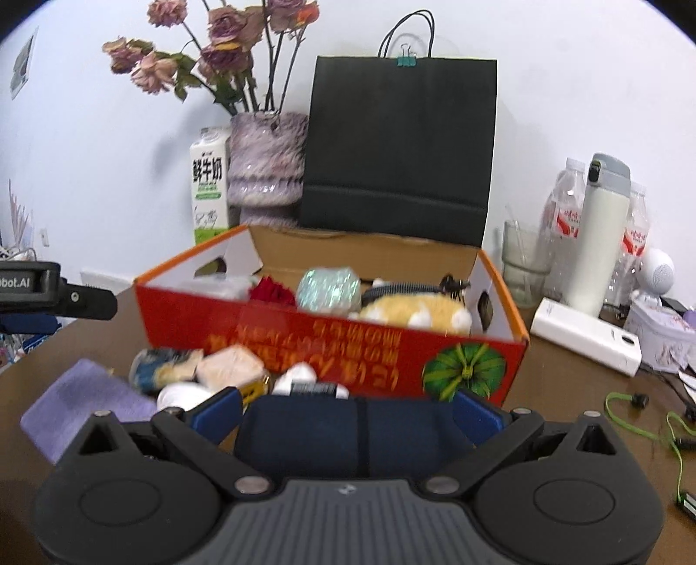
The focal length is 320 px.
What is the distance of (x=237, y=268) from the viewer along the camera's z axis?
0.41 metres

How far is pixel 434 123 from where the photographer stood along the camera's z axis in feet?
1.15

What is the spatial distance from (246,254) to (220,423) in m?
0.36

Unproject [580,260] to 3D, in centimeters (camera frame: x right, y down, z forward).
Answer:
(30.0, -7.0, 33.7)

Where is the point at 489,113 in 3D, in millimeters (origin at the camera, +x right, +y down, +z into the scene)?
(170, -244, 311)

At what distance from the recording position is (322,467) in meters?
0.15

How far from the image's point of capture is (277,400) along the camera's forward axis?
195 millimetres

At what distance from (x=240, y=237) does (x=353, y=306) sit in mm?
218

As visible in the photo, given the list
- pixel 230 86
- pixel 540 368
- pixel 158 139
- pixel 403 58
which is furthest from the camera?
pixel 158 139

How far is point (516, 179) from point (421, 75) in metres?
0.23

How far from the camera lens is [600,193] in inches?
11.20

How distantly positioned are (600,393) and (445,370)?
194mm

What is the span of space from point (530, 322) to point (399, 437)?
0.30 m

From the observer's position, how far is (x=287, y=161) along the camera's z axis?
437 mm

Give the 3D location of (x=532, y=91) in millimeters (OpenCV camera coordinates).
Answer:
(292, -354, 360)

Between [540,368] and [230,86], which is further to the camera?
[230,86]

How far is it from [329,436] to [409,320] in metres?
0.10

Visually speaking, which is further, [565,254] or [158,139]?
[158,139]

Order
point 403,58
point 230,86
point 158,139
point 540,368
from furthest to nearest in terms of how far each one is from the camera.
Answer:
1. point 158,139
2. point 230,86
3. point 403,58
4. point 540,368

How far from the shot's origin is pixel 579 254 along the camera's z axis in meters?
0.34

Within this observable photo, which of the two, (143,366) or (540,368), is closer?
(143,366)

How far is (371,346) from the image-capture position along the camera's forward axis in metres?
0.22

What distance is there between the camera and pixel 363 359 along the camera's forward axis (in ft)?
0.74
